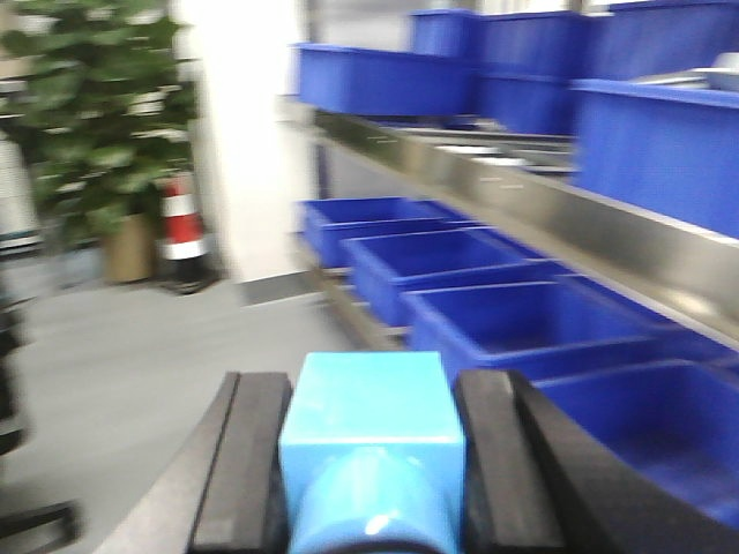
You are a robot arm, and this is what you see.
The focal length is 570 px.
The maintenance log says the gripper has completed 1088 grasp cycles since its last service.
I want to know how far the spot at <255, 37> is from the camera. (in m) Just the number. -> 1.97
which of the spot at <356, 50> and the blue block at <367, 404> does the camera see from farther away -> spot at <356, 50>
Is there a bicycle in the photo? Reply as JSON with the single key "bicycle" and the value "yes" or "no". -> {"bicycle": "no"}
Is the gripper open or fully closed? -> Open, with its fingers apart
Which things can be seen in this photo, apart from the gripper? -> Blue bins, metal shelf, leafy plant, traffic cone, light-blue block
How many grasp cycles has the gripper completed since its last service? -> The gripper has completed 1088 grasp cycles since its last service.
